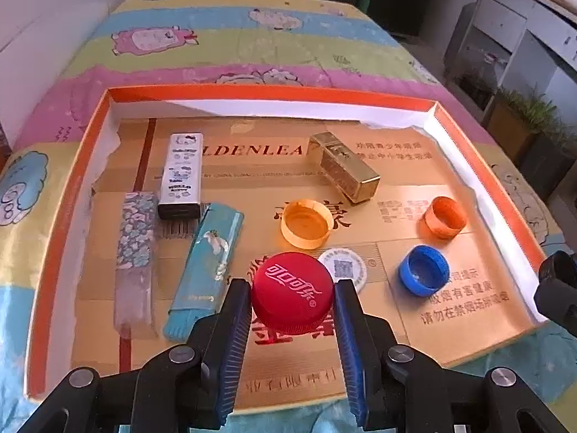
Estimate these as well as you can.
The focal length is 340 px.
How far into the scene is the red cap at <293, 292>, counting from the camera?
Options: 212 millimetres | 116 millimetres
116 millimetres
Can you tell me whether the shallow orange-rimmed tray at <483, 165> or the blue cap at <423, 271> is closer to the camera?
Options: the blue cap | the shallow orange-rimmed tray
the blue cap
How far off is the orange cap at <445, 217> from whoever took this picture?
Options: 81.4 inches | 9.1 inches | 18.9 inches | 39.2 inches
9.1 inches
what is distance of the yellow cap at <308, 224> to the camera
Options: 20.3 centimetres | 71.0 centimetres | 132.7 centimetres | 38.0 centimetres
20.3 centimetres
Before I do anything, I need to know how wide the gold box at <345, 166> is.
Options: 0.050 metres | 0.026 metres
0.026 metres
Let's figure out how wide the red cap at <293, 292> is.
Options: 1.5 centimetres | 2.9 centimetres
2.9 centimetres
